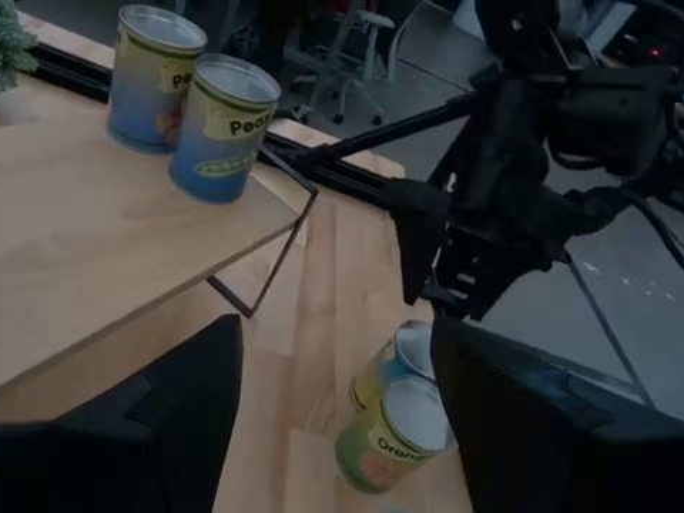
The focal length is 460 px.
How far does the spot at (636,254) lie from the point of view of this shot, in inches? 147.9 inches
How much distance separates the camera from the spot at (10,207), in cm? 28.4 centimeters
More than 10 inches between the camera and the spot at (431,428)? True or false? true
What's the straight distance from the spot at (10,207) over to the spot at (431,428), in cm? 35.3 centimeters
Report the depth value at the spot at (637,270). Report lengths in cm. 352.8 centimeters
